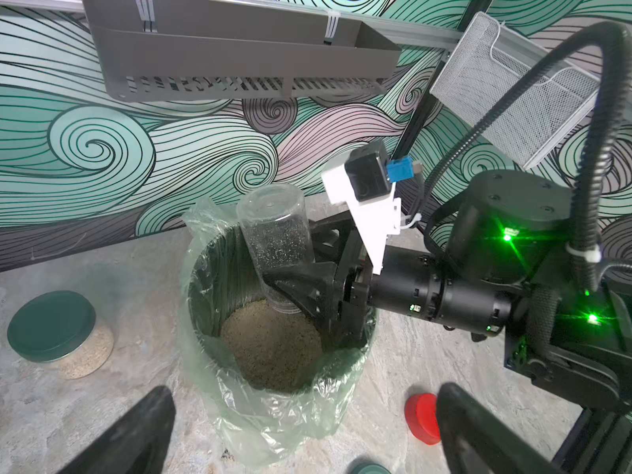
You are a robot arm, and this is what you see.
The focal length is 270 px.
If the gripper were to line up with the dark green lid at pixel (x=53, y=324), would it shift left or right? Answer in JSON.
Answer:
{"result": "left"}
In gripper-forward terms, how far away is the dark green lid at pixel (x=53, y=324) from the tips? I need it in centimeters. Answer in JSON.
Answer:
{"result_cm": 19}
